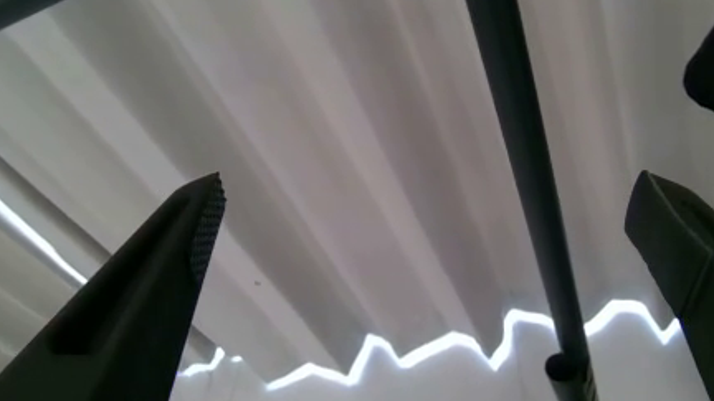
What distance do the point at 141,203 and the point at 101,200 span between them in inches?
3.04

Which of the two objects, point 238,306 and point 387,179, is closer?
point 387,179

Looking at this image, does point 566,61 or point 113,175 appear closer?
point 566,61

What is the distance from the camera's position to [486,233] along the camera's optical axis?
3.646 feet

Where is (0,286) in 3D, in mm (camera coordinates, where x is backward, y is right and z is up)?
(-1364, -883, -214)

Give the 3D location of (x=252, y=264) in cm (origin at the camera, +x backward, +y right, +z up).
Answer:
(-116.4, -22.4, -13.9)

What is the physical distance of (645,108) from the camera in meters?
0.846

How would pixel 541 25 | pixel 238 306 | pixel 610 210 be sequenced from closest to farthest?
pixel 541 25
pixel 610 210
pixel 238 306

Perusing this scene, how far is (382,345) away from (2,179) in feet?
3.009

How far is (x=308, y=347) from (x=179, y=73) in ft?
2.479

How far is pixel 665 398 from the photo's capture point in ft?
3.377

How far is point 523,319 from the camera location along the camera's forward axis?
49.44 inches

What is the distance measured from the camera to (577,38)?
2.583 feet

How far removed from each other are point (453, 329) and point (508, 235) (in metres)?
0.322

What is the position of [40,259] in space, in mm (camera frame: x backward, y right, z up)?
(-1286, -740, -140)

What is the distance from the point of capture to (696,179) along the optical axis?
3.108ft

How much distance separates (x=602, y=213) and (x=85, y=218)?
105.4 cm

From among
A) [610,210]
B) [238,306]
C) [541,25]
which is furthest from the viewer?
[238,306]

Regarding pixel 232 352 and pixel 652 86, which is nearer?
pixel 652 86

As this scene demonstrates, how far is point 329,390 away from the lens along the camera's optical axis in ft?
4.400

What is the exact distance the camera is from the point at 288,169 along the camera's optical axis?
1.011m

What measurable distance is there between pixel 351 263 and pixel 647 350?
2.155 ft

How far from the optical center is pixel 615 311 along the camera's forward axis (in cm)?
117.7
